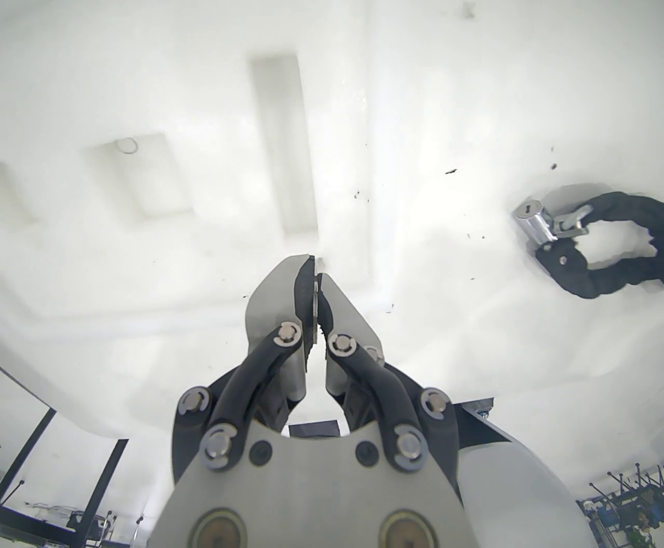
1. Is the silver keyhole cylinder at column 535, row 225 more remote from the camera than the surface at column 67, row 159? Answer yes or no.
yes
